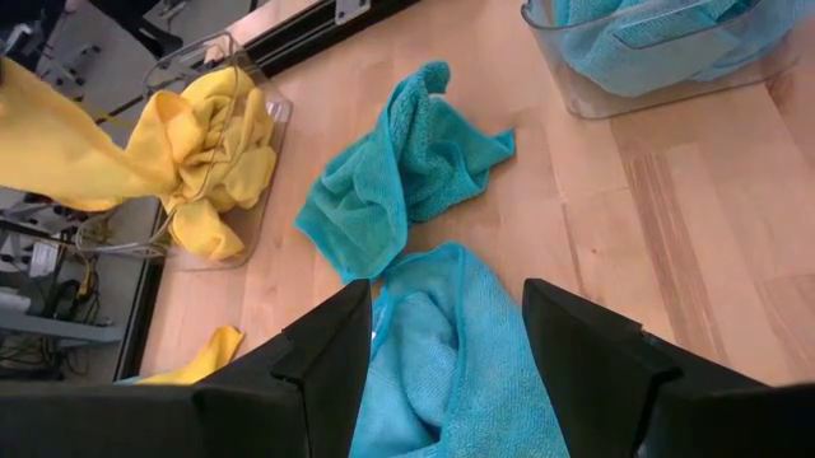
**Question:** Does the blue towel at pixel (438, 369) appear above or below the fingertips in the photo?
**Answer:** below

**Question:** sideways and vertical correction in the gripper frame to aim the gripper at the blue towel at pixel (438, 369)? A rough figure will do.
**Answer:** right by 0.01 metres; down by 0.11 metres

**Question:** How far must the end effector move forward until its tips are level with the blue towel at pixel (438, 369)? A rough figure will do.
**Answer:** 0.12 metres

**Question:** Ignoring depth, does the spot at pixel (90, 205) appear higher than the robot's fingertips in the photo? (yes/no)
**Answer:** yes

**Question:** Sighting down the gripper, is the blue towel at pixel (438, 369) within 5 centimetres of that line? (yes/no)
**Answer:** no

